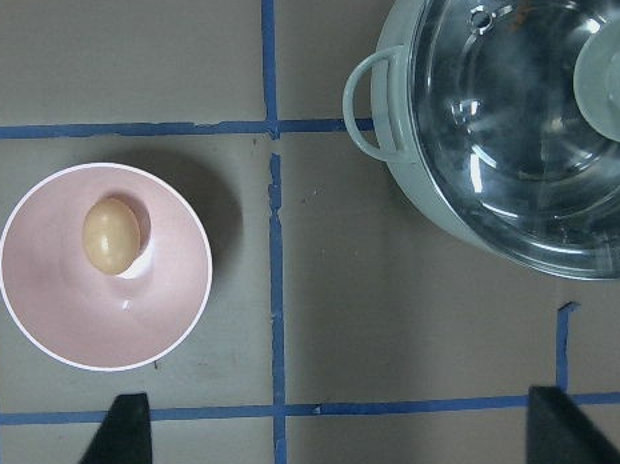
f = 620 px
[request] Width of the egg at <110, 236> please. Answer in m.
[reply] Approximately 0.042 meters
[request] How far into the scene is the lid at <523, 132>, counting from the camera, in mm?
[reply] Approximately 456 millimeters
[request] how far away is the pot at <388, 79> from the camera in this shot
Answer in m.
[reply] Approximately 0.376 meters
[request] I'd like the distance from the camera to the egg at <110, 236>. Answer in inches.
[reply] Approximately 18.1 inches
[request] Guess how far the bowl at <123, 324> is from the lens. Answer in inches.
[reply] Approximately 18.7 inches
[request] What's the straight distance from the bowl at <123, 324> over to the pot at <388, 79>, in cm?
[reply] Approximately 27.2 centimeters
